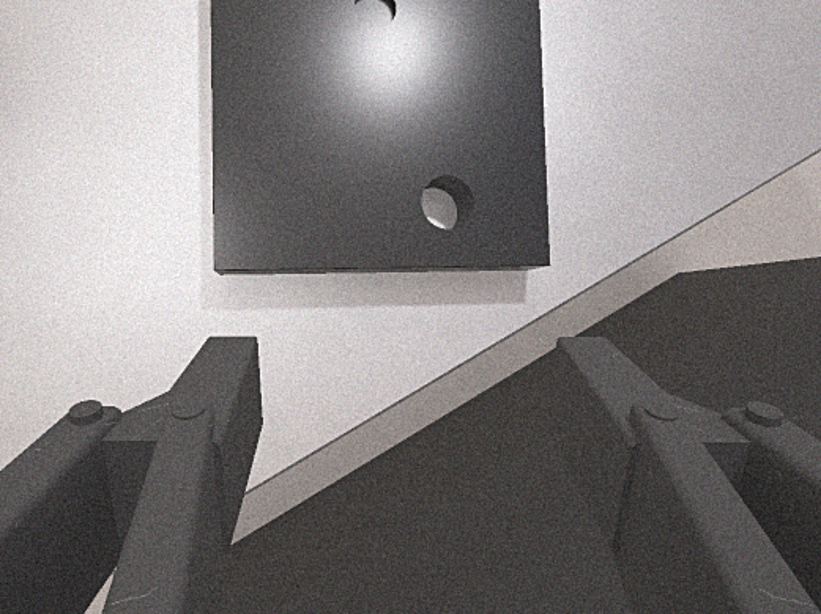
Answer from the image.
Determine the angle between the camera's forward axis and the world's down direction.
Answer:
12 deg
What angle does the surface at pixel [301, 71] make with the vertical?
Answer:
90 deg
